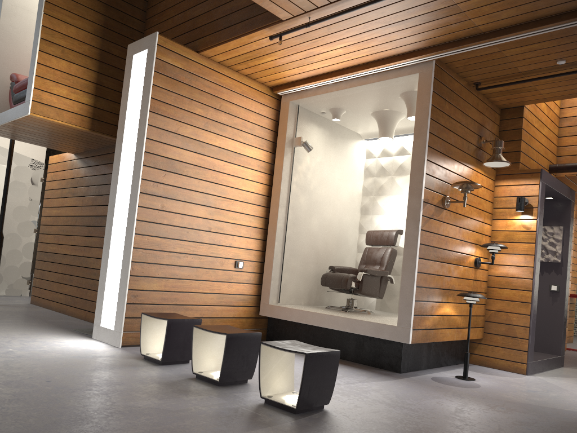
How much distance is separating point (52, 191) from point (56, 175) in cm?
25

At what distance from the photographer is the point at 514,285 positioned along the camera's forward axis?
18.7 feet

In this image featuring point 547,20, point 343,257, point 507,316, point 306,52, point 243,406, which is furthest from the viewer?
point 343,257

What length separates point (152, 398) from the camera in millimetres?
3127

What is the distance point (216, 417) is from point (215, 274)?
275 centimetres

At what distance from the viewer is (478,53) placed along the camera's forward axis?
4.63 metres

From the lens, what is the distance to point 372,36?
4.52 metres

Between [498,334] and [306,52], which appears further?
[498,334]

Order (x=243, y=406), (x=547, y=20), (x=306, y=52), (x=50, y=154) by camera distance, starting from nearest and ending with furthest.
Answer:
(x=243, y=406), (x=547, y=20), (x=306, y=52), (x=50, y=154)

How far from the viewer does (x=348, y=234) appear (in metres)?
6.98

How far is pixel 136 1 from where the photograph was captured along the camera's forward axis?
6.00m

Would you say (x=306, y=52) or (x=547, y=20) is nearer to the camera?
(x=547, y=20)

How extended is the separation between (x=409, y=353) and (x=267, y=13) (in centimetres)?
350

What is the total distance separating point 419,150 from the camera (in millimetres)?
4752

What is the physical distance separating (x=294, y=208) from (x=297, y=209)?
0.05m

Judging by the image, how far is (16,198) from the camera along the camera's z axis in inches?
315

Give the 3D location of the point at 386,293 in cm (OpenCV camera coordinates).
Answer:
(133, 70, 675)

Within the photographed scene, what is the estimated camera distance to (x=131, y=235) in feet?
15.7

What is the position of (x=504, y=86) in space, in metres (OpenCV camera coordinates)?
(2.21, -1.59, 5.12)

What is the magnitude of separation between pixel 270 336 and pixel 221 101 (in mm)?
2809

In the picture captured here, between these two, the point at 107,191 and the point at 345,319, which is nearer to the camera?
the point at 345,319

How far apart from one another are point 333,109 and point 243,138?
121cm

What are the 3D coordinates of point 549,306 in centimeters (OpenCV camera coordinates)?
(344, 86, 658)
